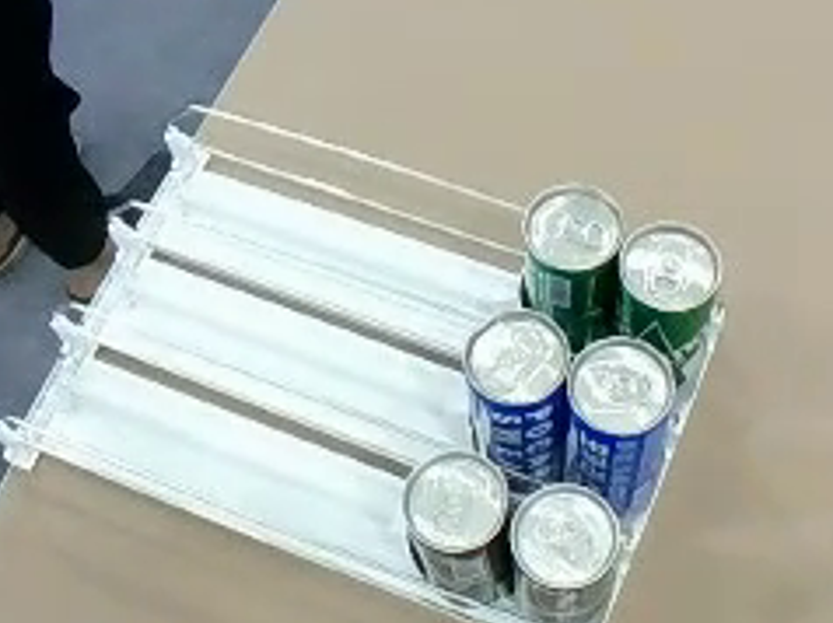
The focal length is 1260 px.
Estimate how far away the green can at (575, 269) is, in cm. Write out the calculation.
Actual span ~ 4.6 cm
Endpoints: (526, 269), (617, 269)
Span in the image = 617 - 526 = 91 px
Depth = focal length * actual span / span in the image = 1260 * 4.6 / 91 = 63.7 cm
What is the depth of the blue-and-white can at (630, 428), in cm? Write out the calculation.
Actual span ~ 4.6 cm
Endpoints: (573, 426), (668, 430)
Span in the image = sqrt((668 - 573)**2 + (430 - 426)**2) = 95 px
Depth = focal length * actual span / span in the image = 1260 * 4.6 / 95 = 61.0 cm
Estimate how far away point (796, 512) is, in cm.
71.9
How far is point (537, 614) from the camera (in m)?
0.662
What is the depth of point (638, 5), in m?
0.852
